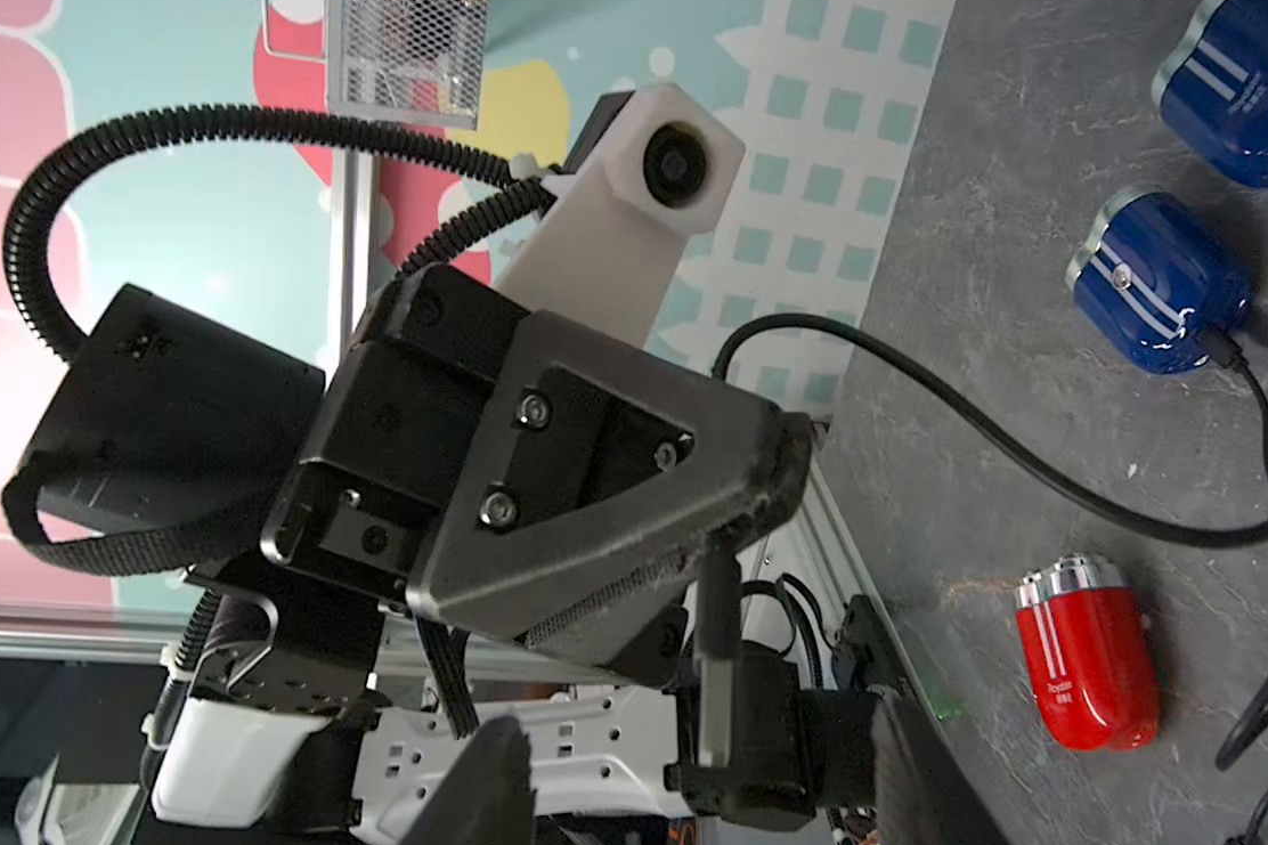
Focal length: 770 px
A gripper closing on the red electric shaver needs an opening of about 4.9 centimeters.
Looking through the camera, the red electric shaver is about 31.3 centimeters away.
